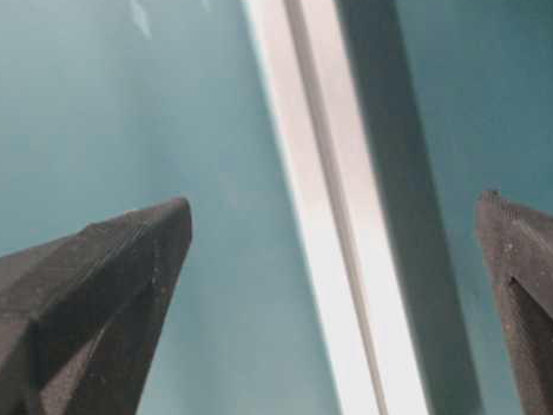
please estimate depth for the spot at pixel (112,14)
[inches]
12.4 in
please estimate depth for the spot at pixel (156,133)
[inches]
12.8 in
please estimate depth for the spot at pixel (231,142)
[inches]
12.5 in
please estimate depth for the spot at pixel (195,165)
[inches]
12.8 in
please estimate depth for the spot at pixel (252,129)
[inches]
12.3 in
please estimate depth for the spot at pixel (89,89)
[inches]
12.8 in
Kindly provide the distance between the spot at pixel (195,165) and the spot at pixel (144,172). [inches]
0.9 in
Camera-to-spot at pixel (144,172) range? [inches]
13.0 in
